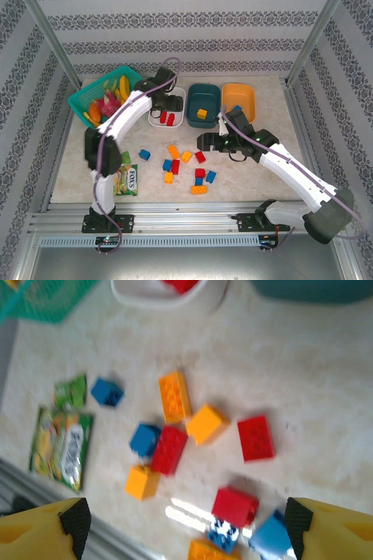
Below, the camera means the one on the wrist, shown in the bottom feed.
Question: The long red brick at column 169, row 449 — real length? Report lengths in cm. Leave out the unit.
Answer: 6.6

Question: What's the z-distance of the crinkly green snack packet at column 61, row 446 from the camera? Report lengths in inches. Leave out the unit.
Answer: 15.9

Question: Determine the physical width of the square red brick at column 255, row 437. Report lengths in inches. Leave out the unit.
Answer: 1.3

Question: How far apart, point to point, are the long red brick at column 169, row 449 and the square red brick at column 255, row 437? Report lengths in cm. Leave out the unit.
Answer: 11.3

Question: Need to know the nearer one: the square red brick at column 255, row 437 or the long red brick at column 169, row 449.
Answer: square red brick

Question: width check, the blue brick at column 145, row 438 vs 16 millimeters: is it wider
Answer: yes

